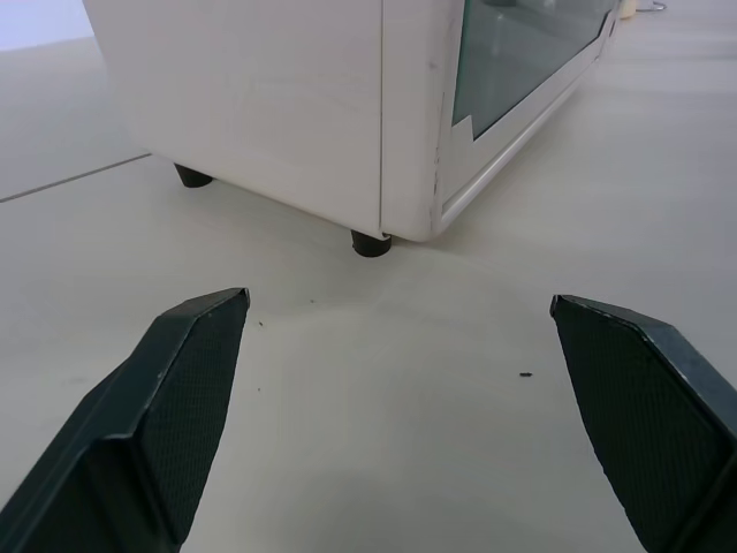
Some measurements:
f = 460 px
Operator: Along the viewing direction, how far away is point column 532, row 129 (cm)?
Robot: 22.6
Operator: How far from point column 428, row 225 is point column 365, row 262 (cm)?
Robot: 4.1
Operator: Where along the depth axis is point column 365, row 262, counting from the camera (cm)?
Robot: 19.4
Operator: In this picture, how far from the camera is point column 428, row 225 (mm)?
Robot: 162
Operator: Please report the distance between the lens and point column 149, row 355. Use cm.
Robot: 6.6
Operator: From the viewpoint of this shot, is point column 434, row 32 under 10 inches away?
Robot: Yes.
